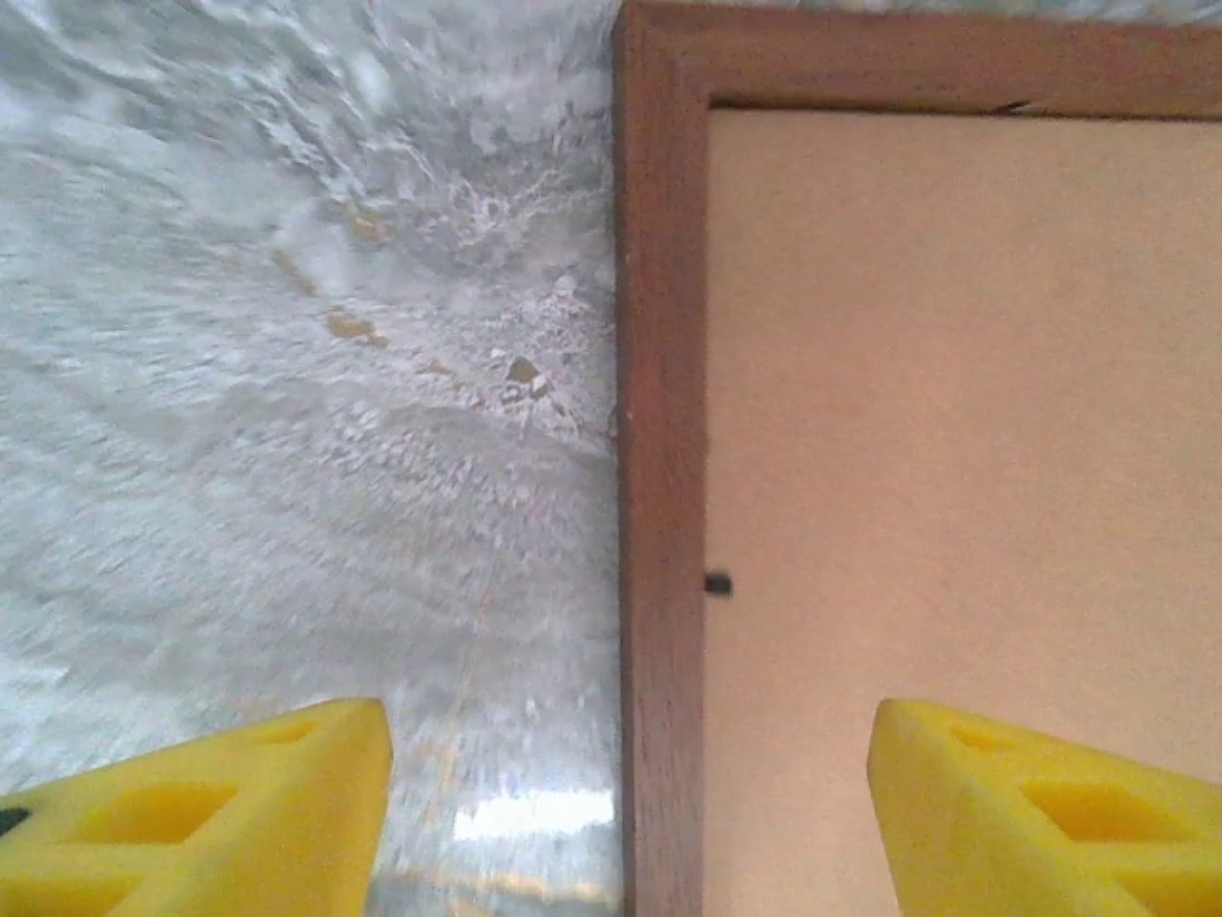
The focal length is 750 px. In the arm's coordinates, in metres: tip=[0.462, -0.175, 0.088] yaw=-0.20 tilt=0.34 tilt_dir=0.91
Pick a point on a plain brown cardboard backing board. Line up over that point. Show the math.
Plain brown cardboard backing board: at (965, 310)
Spot straight below the gripper: (580, 580)
Offset right in the picture ≈ 0.084 m
Offset up in the picture ≈ 0.057 m
Picture right, in the arm's axes = (cos(yaw), sin(yaw)) = (cos(-0.20), sin(-0.20)) = (0.980, -0.199)
Picture up, in the arm's axes = (-sin(yaw), cos(yaw)) = (0.199, 0.980)
Move = offset right · picture right + offset up · picture up = 0.084 · (0.980, -0.199) + 0.057 · (0.199, 0.980) = (0.094, 0.039) m
Target = tip + move = (0.462, -0.175) + (0.094, 0.039) = (0.556, -0.136) m
Length of the move = √(0.094² + 0.039²) = 0.102 m
Lined up before the move (within 0.02 m)? 0.102 ≥ 0.02, so no
